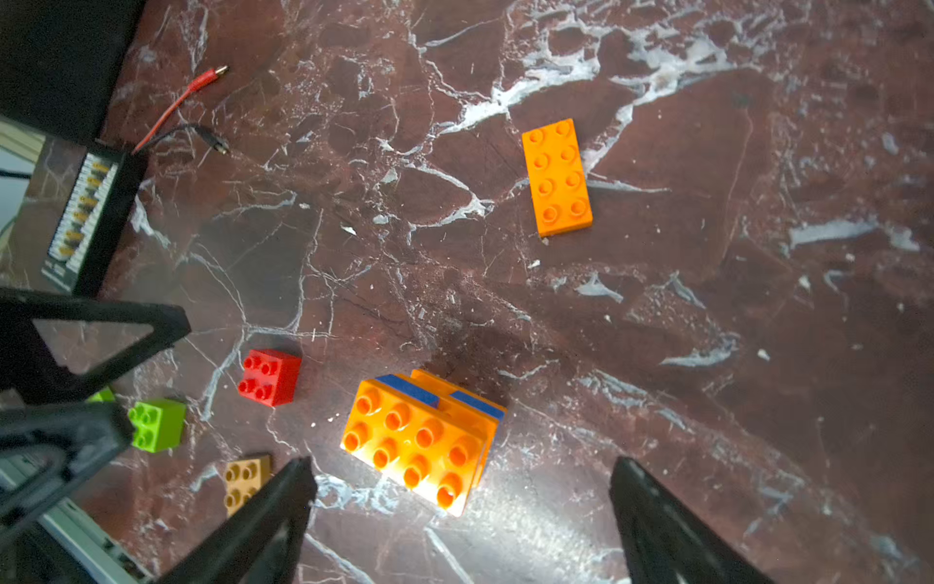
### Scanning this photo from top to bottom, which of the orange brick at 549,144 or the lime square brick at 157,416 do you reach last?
The lime square brick.

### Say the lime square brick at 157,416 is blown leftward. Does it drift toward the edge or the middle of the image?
The edge.

